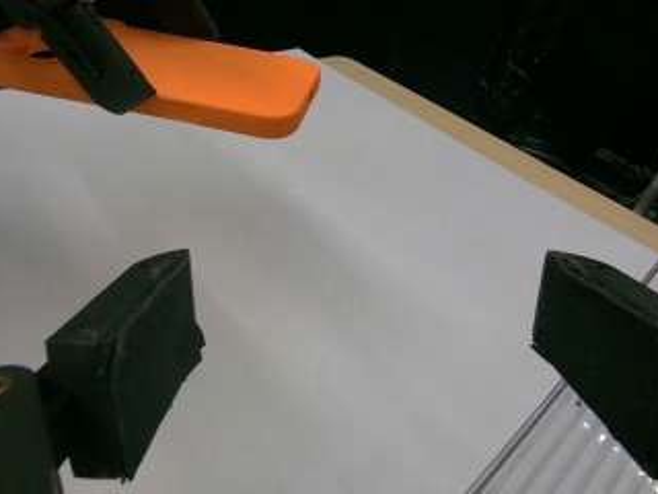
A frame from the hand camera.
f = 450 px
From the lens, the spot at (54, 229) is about 32.8 cm away.
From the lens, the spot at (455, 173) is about 46.3 cm away.
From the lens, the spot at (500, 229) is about 40.0 cm away.
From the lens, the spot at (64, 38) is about 16.3 cm away.
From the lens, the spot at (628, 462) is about 24.8 cm away.
